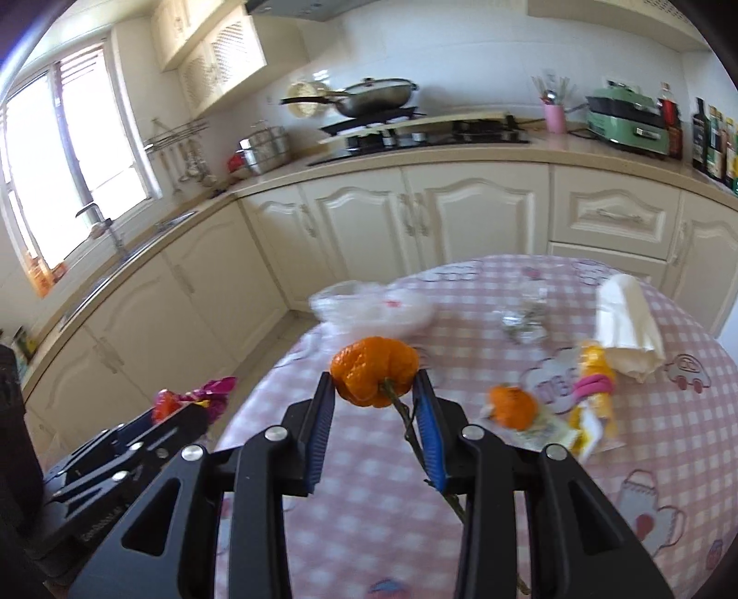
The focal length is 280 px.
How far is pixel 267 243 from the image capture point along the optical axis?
1.252 m

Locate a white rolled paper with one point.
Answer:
[623, 323]

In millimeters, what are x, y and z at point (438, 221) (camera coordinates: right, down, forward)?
(198, -257, 800)

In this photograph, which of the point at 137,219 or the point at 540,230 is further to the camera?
the point at 137,219

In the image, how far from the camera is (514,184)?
613 mm

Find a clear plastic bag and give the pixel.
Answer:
(374, 309)

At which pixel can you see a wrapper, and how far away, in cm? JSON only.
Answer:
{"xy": [544, 433], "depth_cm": 16.7}

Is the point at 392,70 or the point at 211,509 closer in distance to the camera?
the point at 211,509

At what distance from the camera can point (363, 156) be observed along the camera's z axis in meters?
0.802

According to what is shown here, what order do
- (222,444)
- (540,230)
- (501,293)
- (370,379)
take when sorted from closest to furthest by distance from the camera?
(370,379) → (222,444) → (501,293) → (540,230)

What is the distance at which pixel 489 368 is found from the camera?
0.761 ft

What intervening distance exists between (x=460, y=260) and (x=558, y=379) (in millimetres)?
697

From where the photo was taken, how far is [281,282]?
1.418 meters

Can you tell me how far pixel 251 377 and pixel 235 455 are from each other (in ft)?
4.532

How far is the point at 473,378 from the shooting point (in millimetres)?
230

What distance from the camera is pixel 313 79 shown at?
1.118m

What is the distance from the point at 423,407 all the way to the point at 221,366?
1.321 meters

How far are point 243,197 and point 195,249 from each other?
31.8 centimetres

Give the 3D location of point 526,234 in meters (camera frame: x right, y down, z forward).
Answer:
(0.427, -0.206, 0.686)

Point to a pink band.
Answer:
[594,384]

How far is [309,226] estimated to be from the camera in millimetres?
1059

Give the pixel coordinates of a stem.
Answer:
(410, 433)
